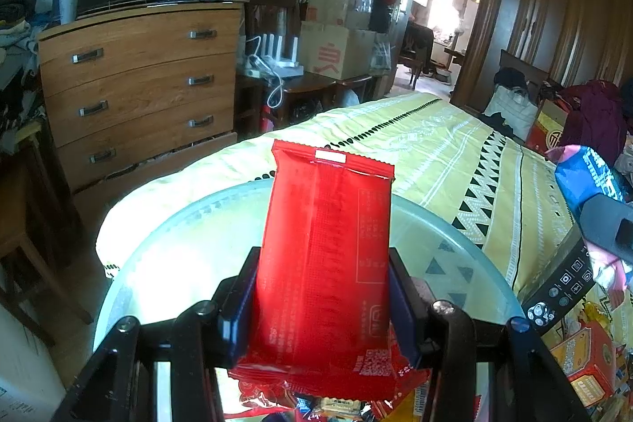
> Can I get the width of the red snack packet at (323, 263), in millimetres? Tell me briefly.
In reality, the red snack packet at (323, 263) is 47 millimetres wide.
